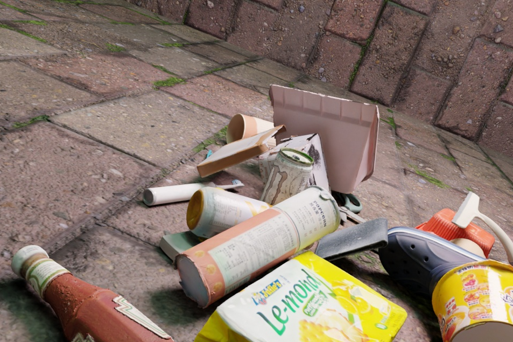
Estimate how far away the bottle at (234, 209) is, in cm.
69.4
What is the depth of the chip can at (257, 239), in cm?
61.3
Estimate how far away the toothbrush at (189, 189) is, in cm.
82.7
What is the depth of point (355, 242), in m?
0.776
